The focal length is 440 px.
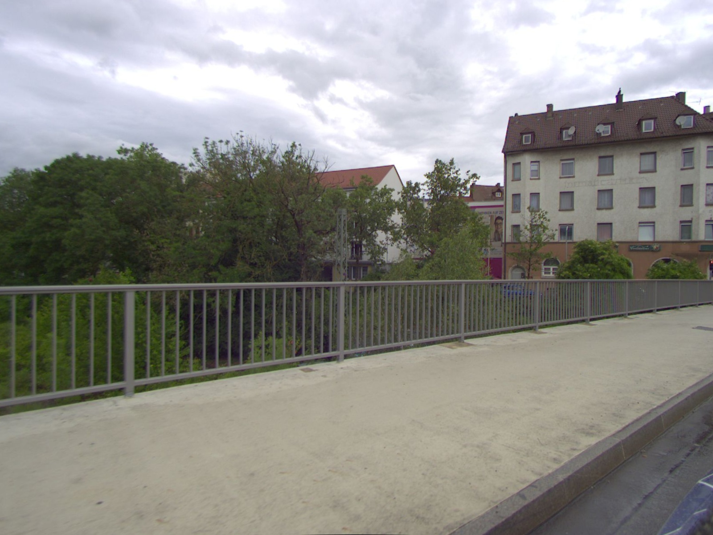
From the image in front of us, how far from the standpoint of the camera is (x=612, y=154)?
138 ft

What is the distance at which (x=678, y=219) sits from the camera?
3978 cm

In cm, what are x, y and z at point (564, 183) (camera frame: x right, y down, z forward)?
(2074, -800, 4393)

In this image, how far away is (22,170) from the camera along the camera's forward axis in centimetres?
5625

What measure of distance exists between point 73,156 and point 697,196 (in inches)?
2434

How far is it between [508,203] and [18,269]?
172 ft

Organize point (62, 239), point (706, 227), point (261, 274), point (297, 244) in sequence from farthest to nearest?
point (62, 239)
point (706, 227)
point (297, 244)
point (261, 274)

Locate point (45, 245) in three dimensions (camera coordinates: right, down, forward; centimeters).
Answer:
(-3106, -213, 4418)

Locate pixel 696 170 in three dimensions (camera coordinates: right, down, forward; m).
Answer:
(29.96, -8.22, 38.82)

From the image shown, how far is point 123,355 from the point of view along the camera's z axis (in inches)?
1108

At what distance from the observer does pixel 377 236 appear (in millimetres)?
45020

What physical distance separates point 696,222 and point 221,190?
41.1 metres

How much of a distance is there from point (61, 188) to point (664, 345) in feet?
174

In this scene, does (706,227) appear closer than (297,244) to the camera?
No

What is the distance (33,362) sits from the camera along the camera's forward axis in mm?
30831

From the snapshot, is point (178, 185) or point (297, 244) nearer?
point (297, 244)

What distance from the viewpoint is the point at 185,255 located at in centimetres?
3186

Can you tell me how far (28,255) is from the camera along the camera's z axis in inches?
1701

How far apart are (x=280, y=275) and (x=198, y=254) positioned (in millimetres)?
7768

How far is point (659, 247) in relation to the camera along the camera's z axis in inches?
1588

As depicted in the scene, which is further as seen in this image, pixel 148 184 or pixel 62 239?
pixel 148 184

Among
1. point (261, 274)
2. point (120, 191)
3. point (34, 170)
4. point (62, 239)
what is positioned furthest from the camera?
point (34, 170)

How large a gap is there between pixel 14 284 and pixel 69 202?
9.64 metres
